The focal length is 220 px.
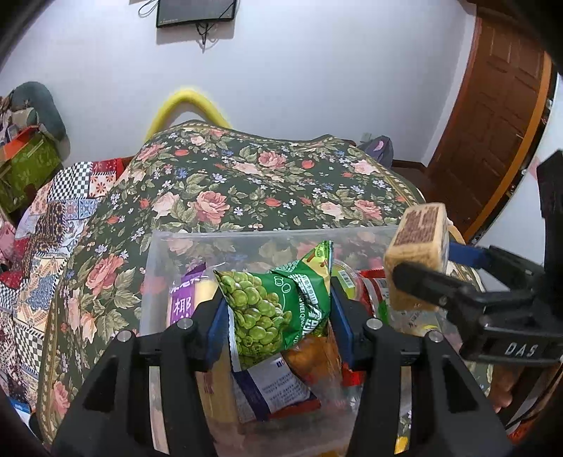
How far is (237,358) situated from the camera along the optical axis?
0.087 m

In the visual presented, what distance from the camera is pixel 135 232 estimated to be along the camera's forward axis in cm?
23.2

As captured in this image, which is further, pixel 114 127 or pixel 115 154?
pixel 115 154

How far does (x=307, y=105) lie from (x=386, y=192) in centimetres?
105.9

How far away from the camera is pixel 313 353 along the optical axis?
134mm

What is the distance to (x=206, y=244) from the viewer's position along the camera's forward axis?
0.490 ft

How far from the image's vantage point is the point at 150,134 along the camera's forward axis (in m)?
1.031

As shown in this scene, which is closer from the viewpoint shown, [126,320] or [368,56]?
[126,320]

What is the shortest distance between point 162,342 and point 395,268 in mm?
124

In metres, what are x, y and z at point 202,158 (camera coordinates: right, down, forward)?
(-0.146, -0.127, 0.367)

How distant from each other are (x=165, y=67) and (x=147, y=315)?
1.244 meters

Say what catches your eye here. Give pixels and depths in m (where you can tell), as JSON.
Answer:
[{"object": "wooden door", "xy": [493, 116]}, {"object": "clear plastic bin", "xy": [160, 246]}, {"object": "floral-covered bench", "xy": [246, 183], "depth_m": 0.329}, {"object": "green pea packet", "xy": [271, 309], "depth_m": 0.091}]

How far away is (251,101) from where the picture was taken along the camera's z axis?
109.3 centimetres

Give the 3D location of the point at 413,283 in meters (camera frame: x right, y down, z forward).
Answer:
(0.075, 0.032, 0.104)

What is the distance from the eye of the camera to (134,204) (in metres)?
0.277

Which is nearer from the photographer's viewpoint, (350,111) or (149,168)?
(149,168)

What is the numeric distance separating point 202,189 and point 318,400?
0.291 meters

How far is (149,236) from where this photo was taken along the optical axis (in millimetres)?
226
